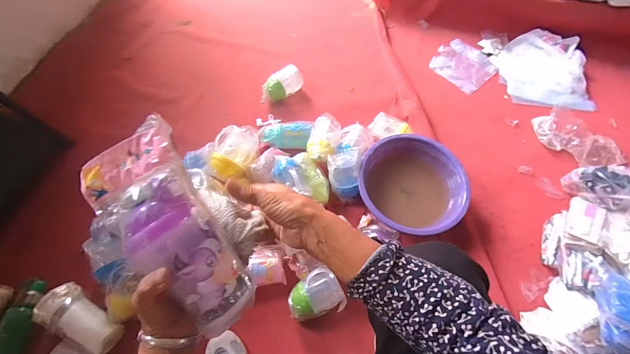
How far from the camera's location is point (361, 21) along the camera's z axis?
1172mm

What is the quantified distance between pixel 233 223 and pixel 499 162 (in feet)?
2.92

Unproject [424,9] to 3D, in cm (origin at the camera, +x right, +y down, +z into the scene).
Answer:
(43.6, -66.4, 111.3)

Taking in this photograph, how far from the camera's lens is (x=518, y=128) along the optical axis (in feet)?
3.10

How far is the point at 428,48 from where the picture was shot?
1.11 m

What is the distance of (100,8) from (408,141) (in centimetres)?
138.7

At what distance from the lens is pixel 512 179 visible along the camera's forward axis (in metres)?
0.87

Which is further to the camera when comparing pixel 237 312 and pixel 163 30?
pixel 163 30

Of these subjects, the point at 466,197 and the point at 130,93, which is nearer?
the point at 466,197

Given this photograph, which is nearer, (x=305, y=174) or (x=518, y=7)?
(x=305, y=174)

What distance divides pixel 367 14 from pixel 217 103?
734 mm

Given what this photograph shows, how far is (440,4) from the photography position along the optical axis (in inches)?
42.70

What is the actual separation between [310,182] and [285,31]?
0.75 m

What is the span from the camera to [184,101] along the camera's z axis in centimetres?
103.4

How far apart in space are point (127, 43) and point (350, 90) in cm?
88.8

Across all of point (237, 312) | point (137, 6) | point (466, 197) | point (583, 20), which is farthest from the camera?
point (137, 6)

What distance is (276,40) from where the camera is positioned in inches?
45.62

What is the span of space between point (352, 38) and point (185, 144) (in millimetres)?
765

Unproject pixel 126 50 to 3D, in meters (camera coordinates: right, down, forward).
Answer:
(-0.723, -0.483, 1.074)

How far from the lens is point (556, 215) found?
0.80m

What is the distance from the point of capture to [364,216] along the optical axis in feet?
2.60

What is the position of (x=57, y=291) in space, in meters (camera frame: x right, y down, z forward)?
(-0.623, 0.276, 0.678)

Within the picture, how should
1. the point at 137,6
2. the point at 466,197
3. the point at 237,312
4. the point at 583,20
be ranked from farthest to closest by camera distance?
the point at 137,6, the point at 583,20, the point at 466,197, the point at 237,312
